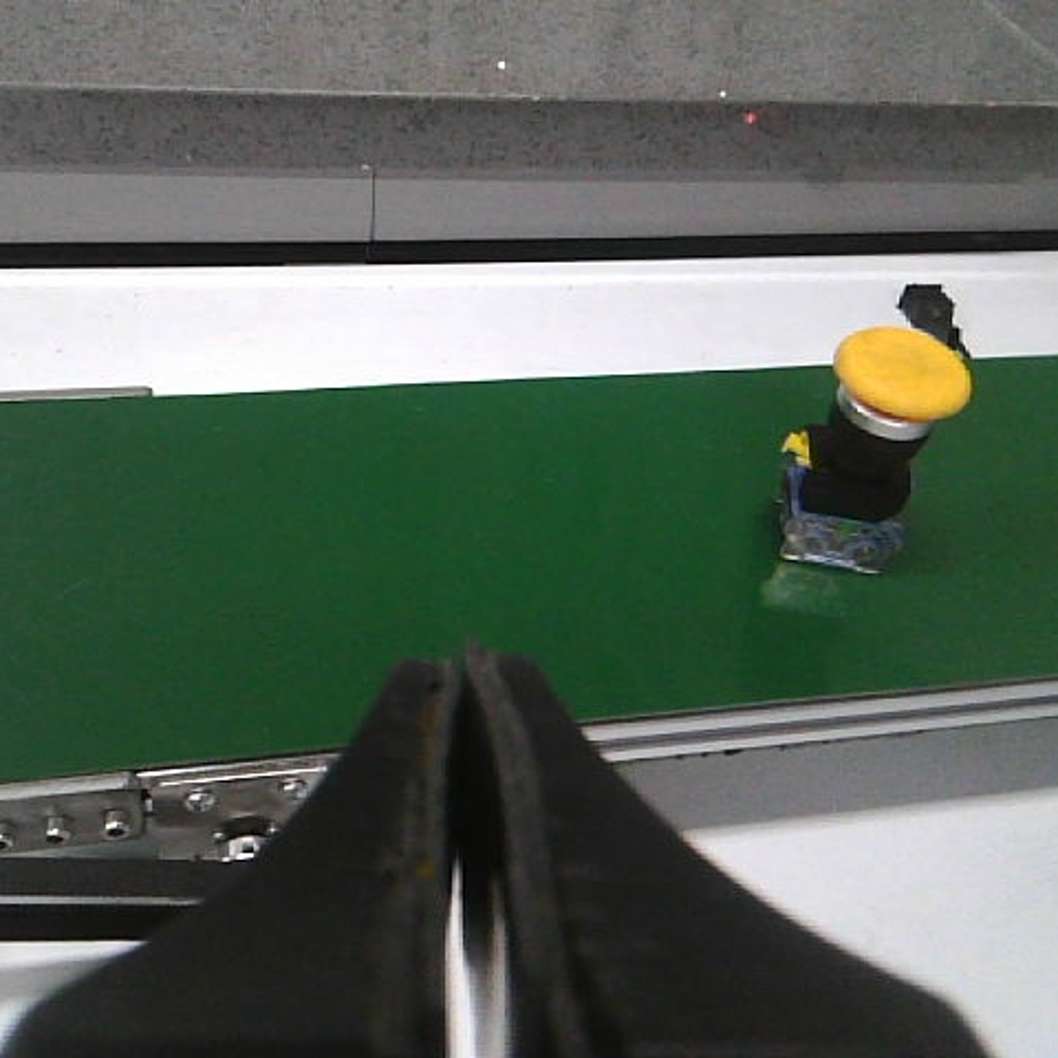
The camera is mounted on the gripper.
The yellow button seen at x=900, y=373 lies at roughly 31.7cm from the camera.
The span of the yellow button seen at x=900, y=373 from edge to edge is 3.8cm.
